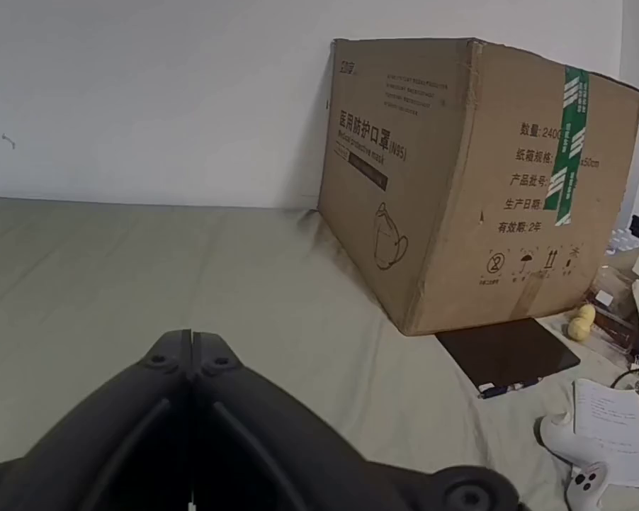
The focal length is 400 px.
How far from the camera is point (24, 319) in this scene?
1.726ft

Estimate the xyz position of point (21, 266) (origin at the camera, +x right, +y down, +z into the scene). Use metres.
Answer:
(-0.570, 0.048, 0.641)

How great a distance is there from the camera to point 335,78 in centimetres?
104.8

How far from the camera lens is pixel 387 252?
810 millimetres

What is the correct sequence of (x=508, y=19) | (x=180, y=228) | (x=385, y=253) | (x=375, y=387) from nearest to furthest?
(x=375, y=387) < (x=385, y=253) < (x=180, y=228) < (x=508, y=19)

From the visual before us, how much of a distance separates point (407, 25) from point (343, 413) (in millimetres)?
1040

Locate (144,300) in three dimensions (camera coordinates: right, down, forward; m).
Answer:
(-0.300, 0.088, 0.662)

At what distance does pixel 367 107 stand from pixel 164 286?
58.0 centimetres

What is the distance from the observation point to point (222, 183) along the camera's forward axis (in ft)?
3.653

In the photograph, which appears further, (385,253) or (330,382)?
(385,253)

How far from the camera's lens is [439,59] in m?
0.598

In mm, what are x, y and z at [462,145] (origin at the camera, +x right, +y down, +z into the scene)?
(222, -150, 581)

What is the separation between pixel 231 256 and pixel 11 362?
1.678 ft

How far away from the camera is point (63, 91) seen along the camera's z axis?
0.844 metres

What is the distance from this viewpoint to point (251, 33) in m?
0.943

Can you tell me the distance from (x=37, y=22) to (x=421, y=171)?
1001 mm

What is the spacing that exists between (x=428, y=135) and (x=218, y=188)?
664mm

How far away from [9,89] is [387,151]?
98.8cm

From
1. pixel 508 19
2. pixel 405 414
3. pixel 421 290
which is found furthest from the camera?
pixel 508 19

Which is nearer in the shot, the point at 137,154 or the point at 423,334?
the point at 423,334

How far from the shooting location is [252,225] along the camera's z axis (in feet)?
3.401

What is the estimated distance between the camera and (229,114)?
1027mm

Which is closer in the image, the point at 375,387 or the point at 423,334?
the point at 375,387
